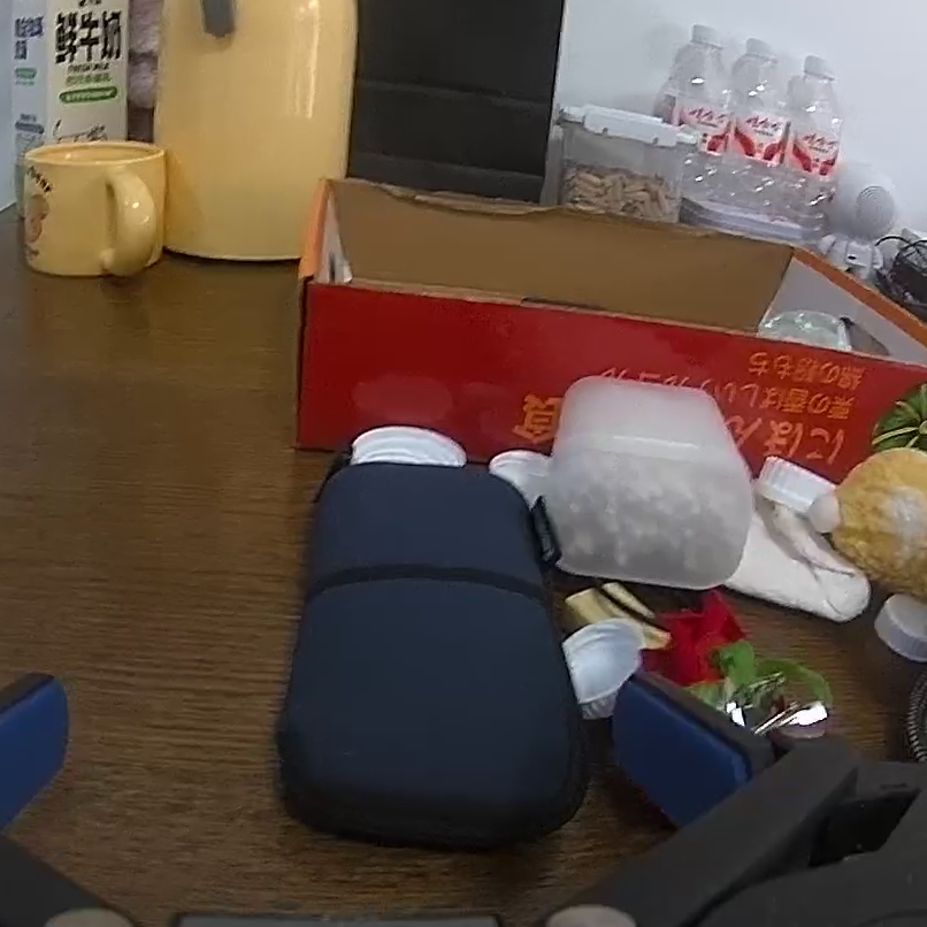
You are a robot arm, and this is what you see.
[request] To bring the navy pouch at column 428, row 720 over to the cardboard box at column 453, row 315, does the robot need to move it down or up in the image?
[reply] Up.
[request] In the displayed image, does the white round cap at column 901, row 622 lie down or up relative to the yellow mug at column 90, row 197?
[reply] Down.
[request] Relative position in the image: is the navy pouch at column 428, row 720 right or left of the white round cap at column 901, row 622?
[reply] Left.
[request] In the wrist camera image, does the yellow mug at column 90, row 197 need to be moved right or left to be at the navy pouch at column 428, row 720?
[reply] Right.
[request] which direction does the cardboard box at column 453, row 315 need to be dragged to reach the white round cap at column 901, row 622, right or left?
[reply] Right.
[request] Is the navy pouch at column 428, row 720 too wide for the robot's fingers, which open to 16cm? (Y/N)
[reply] N.
